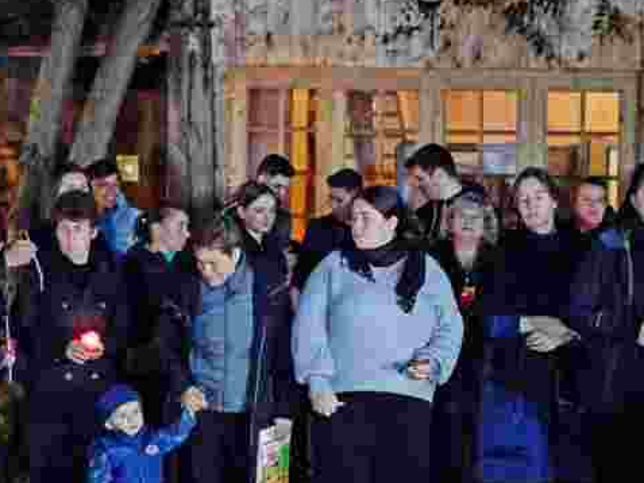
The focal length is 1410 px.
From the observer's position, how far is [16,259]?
6.56m

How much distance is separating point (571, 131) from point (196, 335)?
4.98 meters

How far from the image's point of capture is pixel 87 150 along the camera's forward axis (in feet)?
32.4

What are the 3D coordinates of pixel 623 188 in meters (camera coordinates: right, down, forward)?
(2.27, -0.40, 10.59)

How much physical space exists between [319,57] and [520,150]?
1.69m

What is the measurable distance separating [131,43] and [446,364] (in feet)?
15.3

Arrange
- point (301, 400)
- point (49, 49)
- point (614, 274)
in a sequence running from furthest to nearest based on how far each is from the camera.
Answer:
1. point (49, 49)
2. point (301, 400)
3. point (614, 274)

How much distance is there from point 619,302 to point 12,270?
9.89 ft

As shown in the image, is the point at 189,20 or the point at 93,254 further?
the point at 189,20

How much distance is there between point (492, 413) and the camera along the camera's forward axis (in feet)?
21.4

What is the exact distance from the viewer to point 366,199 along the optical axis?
20.2 feet

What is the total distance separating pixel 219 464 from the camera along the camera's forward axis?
256 inches

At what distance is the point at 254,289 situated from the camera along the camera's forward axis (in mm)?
6501

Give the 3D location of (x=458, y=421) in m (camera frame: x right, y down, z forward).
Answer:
(0.69, 0.92, 7.17)

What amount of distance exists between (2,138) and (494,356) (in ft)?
24.8

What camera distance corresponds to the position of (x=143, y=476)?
6.14m

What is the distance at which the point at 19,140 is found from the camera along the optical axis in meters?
12.8

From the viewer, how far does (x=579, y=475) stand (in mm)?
6460

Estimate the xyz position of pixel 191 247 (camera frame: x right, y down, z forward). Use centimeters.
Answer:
(-62, 3, 671)

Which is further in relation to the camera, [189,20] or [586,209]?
[189,20]

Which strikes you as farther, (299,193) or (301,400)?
(299,193)

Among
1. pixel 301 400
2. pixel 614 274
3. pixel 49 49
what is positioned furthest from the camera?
pixel 49 49

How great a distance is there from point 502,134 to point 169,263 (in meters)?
4.29
